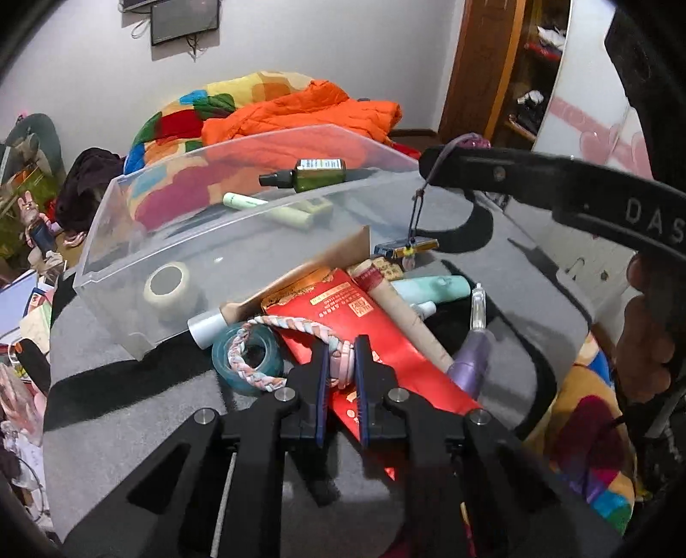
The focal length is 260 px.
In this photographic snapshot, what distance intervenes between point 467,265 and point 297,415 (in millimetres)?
209

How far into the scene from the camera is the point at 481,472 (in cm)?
4.4

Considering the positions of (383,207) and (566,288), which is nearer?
(383,207)

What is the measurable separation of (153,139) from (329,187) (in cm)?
75.6

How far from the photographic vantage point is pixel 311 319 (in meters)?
0.139

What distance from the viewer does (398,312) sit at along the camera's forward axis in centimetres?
14.6

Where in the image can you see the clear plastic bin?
[129,275]

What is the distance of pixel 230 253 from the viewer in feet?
0.460

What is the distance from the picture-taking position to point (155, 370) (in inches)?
5.22

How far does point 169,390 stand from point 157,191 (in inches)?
7.64

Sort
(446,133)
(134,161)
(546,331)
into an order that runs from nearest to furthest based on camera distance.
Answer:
(546,331) < (134,161) < (446,133)

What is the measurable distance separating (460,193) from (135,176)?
0.384 meters

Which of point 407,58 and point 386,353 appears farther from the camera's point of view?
point 407,58

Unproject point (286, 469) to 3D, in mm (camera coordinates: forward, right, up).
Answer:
(105, -29, -97)

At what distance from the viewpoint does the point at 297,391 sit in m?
0.076

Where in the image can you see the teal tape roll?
[247,363]

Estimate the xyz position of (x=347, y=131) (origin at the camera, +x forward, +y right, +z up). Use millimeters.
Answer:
(256, 5, 159)

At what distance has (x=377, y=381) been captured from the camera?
85mm

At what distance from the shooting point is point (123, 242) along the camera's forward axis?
0.171 meters
